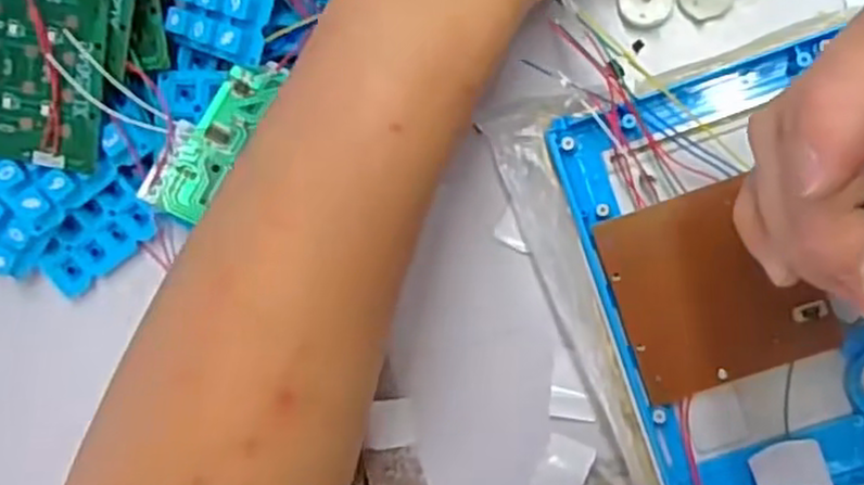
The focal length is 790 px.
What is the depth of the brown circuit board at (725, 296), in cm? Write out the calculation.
Opposite edges: (639, 374), (831, 306)
Real size ~ 7.7 cm
Apparent size = sqrt((831 - 639)**2 + (374 - 306)**2) = 204 px
Distance from the camera = focal length * real size / apparent size = 790 * 7.7 / 204 = 29.8 cm
